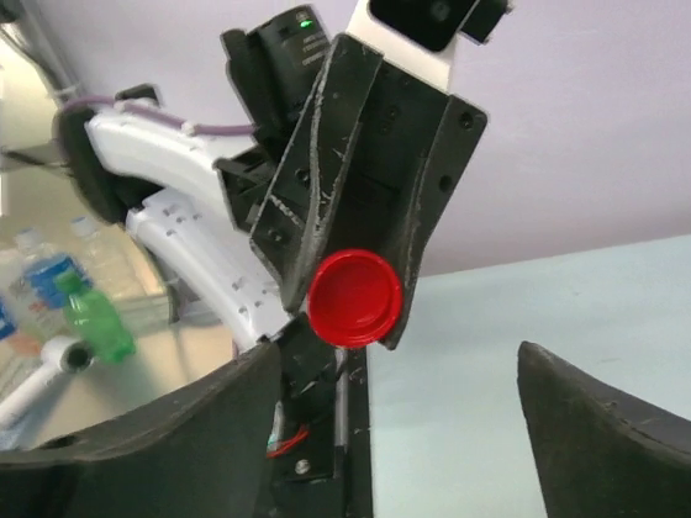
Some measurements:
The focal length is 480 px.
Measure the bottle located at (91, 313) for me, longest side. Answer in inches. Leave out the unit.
6.3
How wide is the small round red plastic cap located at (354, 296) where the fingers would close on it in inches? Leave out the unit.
1.2
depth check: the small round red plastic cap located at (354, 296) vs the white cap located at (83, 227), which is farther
white cap
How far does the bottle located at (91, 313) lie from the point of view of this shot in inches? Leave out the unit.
29.1
